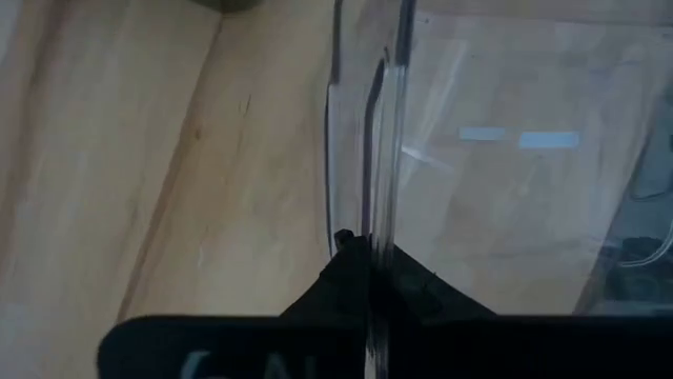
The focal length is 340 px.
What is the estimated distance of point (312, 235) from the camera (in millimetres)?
239

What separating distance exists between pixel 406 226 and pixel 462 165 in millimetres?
62

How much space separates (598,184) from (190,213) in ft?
1.011

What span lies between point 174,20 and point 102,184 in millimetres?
106

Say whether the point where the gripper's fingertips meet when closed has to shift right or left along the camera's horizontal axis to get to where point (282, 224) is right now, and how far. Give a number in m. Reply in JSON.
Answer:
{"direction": "left", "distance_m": 0.049}

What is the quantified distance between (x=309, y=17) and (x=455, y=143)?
5.28 inches

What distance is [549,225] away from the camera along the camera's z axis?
10.73 inches

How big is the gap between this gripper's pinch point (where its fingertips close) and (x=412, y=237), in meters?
0.154

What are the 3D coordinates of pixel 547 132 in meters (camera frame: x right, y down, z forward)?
(0.160, -0.047, 0.260)

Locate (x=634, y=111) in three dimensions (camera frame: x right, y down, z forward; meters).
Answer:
(0.230, -0.064, 0.263)

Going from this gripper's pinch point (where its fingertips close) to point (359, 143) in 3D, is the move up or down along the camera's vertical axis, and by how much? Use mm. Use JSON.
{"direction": "up", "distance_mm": 53}

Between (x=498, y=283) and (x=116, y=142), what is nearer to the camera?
(x=116, y=142)

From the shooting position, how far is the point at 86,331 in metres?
0.206

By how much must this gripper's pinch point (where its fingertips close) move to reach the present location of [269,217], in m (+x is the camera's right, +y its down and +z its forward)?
(-0.057, -0.003, 0.120)

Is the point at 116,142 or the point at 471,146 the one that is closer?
the point at 116,142

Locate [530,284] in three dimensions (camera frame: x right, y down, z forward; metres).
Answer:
(0.158, 0.075, 0.279)

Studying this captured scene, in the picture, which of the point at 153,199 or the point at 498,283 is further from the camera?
the point at 498,283

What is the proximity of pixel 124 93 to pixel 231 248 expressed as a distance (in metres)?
0.113

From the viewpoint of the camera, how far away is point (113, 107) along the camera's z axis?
196mm

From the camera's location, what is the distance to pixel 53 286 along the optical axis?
0.651ft

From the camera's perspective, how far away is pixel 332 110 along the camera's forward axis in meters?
0.230

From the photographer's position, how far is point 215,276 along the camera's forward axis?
8.86 inches

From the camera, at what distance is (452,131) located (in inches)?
9.81

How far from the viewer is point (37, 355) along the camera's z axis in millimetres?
200

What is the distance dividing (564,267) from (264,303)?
0.242m
